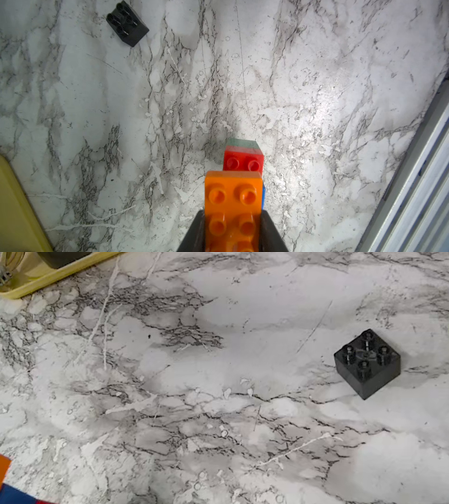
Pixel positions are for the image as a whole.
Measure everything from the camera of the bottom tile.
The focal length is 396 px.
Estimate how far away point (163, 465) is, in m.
0.296
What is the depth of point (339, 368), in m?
0.283
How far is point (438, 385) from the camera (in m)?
0.262
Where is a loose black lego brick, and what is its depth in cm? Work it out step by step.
Pixel: (367, 364)
Opposite edges: (349, 341), (386, 383)
Apparent size = sqrt((386 - 349)^2 + (383 - 341)^2) = 56 px
Actual size ≈ 3.6 cm
Depth = focal length * actual size / apparent size = 396 * 3.6 / 56 = 25.5 cm
